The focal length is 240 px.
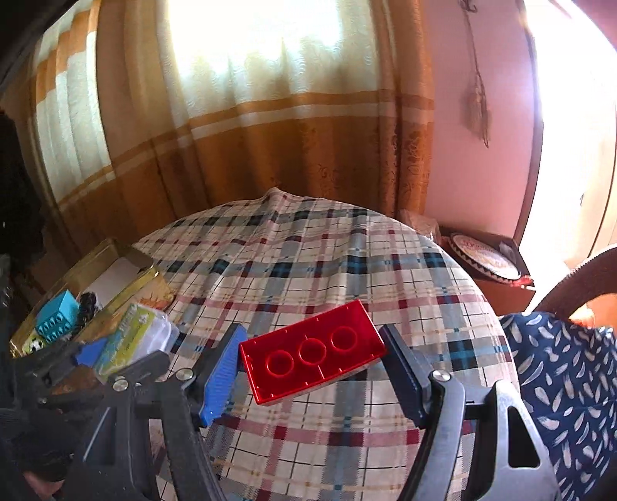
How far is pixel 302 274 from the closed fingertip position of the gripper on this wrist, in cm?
11.7

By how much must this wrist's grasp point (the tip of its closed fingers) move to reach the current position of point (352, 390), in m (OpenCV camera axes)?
(0.026, 0.047, 0.011)

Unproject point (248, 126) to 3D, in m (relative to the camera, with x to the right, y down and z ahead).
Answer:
(-0.157, -0.349, 0.507)

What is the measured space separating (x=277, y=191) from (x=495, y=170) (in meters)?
0.714

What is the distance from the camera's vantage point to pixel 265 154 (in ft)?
1.849

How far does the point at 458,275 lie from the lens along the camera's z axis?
0.196m

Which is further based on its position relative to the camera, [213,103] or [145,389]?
[213,103]

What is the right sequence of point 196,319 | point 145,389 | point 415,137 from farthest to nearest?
1. point 415,137
2. point 196,319
3. point 145,389

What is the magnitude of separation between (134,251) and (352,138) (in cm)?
53.1

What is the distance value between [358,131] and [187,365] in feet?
1.890

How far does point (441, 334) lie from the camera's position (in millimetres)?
154

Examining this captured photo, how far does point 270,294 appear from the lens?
0.747ft

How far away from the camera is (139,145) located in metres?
0.526

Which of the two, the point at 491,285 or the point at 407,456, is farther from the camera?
the point at 491,285

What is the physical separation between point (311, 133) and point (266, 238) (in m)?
0.351

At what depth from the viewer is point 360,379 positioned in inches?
5.74

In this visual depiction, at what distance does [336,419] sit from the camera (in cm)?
12.6

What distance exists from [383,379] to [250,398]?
93 mm

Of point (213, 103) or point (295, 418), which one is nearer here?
point (295, 418)

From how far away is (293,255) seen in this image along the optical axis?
270 mm

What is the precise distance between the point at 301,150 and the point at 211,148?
258 millimetres

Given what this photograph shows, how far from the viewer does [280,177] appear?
0.617 m

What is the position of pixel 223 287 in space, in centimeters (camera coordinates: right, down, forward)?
(-9.5, 2.4, 24.3)

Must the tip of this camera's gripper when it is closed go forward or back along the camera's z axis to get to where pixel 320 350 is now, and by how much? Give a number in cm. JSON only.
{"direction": "back", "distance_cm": 2.7}

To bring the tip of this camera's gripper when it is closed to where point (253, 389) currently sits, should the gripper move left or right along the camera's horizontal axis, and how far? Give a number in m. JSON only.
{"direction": "left", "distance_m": 0.028}

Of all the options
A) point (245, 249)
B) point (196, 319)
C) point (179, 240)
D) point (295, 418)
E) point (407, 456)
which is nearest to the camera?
point (407, 456)

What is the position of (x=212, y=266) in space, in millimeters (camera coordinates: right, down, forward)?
(-123, 1, 278)
